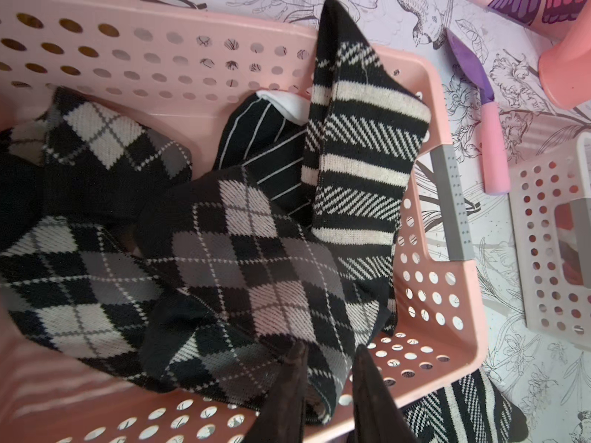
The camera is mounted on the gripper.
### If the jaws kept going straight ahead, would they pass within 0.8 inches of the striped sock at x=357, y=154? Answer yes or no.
No

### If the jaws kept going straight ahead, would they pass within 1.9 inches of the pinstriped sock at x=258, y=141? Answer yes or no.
No

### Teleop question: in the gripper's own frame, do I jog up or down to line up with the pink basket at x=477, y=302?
Down

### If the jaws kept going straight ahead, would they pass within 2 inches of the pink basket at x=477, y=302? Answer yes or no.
No

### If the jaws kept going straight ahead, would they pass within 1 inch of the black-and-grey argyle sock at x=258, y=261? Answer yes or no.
No

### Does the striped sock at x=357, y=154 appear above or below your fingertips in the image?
Above

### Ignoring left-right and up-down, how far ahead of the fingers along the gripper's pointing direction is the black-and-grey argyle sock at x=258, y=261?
Around 2.4 inches

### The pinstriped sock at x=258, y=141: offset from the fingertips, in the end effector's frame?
Left by 2.3 inches, up by 1.9 inches and forward by 5.6 inches

